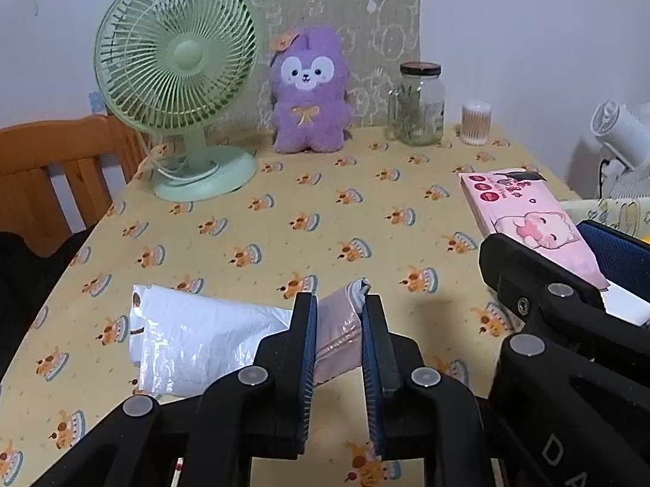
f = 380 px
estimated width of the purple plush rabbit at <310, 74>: 124 millimeters
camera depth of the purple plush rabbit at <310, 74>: 600 millimeters
